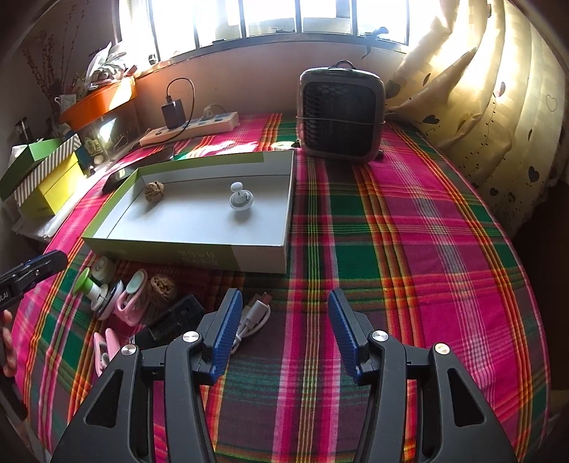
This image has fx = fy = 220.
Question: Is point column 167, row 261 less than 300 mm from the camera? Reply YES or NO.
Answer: YES

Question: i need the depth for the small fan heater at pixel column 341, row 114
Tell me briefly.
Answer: Roughly 235 mm.

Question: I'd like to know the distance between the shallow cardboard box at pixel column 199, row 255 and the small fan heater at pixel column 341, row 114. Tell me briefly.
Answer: Looks like 229 mm.

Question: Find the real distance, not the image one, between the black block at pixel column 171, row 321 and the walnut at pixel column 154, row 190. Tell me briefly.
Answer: 184 mm or so.

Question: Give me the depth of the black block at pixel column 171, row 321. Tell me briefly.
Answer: Around 130 mm.

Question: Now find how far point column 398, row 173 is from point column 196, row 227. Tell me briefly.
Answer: About 274 mm, straight-line.

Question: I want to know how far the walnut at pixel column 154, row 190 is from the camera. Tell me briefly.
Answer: Around 241 mm.

